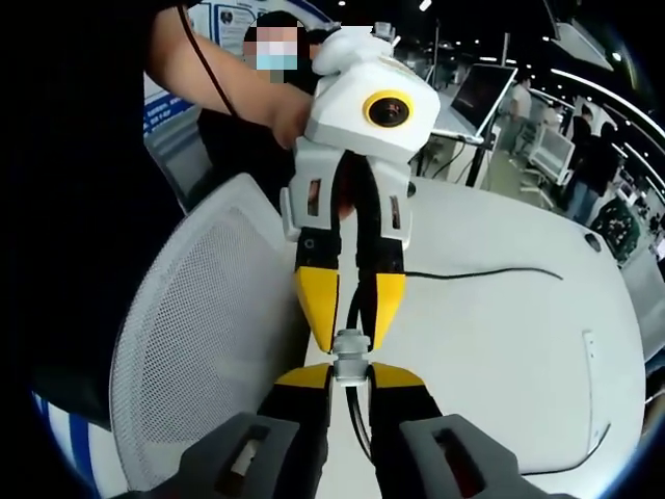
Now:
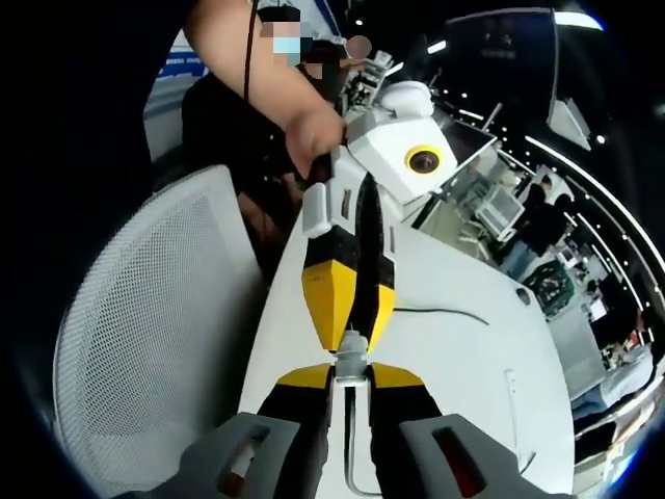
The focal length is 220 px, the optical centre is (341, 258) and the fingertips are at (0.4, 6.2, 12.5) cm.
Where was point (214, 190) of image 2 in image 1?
[242, 198]
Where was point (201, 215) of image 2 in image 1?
[234, 224]
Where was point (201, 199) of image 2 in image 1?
[230, 209]
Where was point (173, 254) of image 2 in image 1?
[215, 266]
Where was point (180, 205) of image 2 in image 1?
[210, 220]
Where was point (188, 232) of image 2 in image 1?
[226, 242]
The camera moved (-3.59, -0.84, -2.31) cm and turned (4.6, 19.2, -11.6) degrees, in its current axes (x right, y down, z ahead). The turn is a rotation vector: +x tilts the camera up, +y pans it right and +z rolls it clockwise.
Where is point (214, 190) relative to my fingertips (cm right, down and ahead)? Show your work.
In image 1: (242, 198)
Lens distortion: too large to triangulate
Estimated depth ~ 25.5 cm
Right of the camera ~ -17.4 cm
Down from the camera ~ -9.2 cm
Offset = (right, down, depth) - fingertips = (-17.4, -9.2, 25.5) - (0.4, 6.2, 12.5) = (-17.8, -15.4, 13.0) cm
Would closing now pinch that exact spot? no
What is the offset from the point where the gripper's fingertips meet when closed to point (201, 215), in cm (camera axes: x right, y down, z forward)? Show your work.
In image 1: (234, 224)
Lens distortion: too large to triangulate
Estimated depth ~ 24.3 cm
Right of the camera ~ -18.5 cm
Down from the camera ~ -5.6 cm
Offset = (right, down, depth) - fingertips = (-18.5, -5.6, 24.3) - (0.4, 6.2, 12.5) = (-18.9, -11.8, 11.8) cm
Would closing now pinch that exact spot? no
